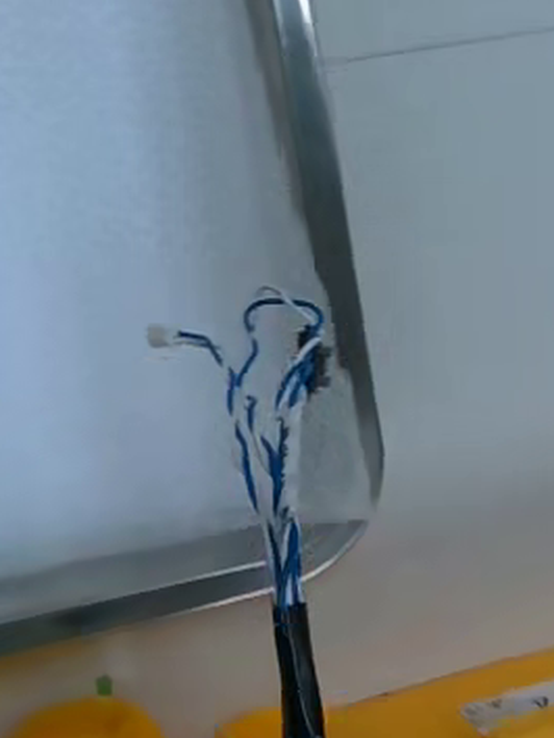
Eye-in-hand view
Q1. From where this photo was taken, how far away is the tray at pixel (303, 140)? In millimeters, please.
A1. 235 millimeters

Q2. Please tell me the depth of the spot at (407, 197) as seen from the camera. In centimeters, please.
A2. 27.5 centimeters

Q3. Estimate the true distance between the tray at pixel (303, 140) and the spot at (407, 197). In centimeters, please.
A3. 5.4 centimeters

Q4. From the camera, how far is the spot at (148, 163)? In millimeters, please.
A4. 256 millimeters

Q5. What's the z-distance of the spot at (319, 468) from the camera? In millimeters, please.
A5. 255 millimeters

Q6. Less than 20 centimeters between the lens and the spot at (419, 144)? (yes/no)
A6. no

